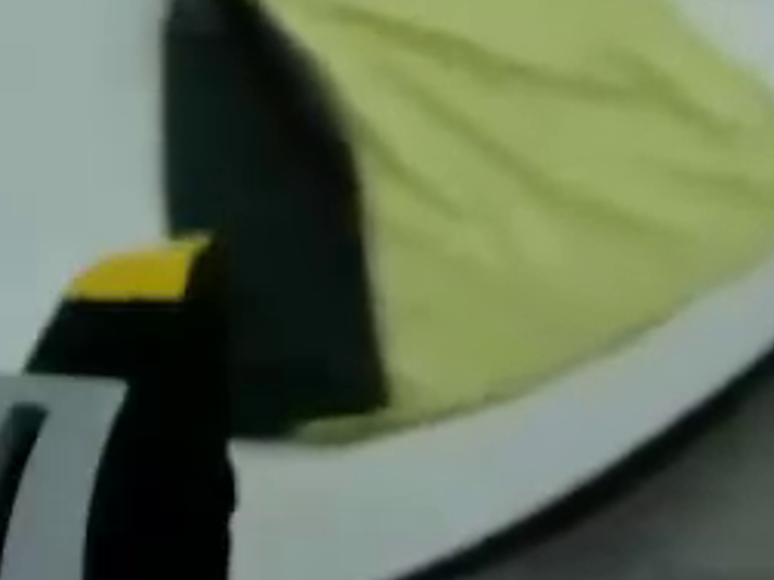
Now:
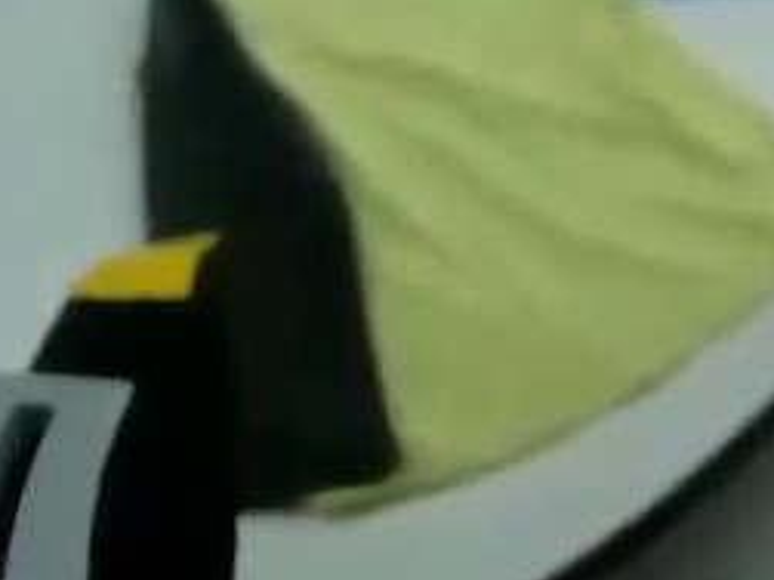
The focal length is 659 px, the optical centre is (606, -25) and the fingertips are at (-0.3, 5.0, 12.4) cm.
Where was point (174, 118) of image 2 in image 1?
[191, 72]
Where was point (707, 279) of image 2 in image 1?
[696, 237]
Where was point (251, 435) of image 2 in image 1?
[250, 368]
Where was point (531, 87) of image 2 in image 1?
[535, 51]
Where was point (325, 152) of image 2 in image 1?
[334, 108]
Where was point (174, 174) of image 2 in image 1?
[190, 124]
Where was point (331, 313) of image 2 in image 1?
[333, 258]
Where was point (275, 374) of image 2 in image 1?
[277, 312]
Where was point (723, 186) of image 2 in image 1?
[715, 149]
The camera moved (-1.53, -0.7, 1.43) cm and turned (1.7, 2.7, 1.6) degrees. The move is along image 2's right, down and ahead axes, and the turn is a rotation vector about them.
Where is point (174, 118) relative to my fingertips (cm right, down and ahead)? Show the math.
Match in image 1: (191, 72)
Lens distortion: too large to triangulate
Depth ≈ 27.5 cm
Right of the camera ≈ -21.9 cm
Down from the camera ≈ 7.2 cm
From the fingertips = (right, down, depth) - fingertips = (-21.9, 7.2, 27.5) - (-0.3, 5.0, 12.4) = (-21.6, 2.2, 15.1) cm
If I closed now, would that point be between the fingertips? no
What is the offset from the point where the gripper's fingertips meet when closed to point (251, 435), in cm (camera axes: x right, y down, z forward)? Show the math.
Match in image 1: (250, 368)
Lens distortion: too large to triangulate
Depth ≈ 17.6 cm
Right of the camera ≈ -13.5 cm
Down from the camera ≈ 17.4 cm
From the fingertips = (right, down, depth) - fingertips = (-13.5, 17.4, 17.6) - (-0.3, 5.0, 12.4) = (-13.2, 12.4, 5.2) cm
If I closed now, would that point be between the fingertips? no
